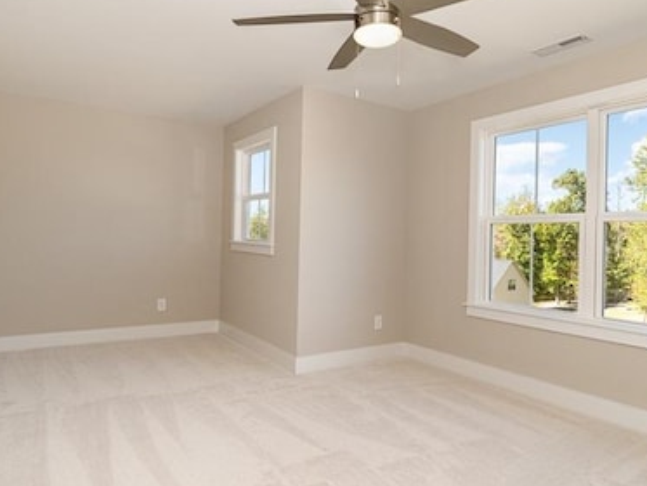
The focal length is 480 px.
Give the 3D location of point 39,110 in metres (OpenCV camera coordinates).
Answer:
(-2.79, -1.31, 4.75)

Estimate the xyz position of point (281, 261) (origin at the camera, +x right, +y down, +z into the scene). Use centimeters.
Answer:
(-37, 16, 438)

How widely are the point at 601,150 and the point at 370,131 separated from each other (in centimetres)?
199

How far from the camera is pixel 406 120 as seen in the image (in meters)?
4.69

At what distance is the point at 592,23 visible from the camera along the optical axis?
106 inches

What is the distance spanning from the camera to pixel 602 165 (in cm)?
315

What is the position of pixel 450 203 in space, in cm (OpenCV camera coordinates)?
(115, -36, 426)

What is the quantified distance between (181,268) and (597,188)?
4.27 meters

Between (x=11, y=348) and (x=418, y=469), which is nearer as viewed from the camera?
(x=418, y=469)

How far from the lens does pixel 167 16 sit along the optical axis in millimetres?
2782

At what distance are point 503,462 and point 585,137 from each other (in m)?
2.22

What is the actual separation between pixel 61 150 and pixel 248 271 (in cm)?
224

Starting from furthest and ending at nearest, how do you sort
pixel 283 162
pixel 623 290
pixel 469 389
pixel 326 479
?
pixel 283 162 > pixel 469 389 > pixel 623 290 > pixel 326 479

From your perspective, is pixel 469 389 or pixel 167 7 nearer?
pixel 167 7

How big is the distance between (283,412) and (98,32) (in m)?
2.72

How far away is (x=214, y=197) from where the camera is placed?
18.7 ft

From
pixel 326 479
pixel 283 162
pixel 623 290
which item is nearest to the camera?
pixel 326 479

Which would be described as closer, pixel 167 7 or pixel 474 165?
pixel 167 7

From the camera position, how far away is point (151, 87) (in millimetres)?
4233

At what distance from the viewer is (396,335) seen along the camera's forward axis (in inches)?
184

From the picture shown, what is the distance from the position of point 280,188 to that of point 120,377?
2065 mm

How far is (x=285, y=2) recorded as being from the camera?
8.29 ft

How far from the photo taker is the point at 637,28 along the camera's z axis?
107 inches
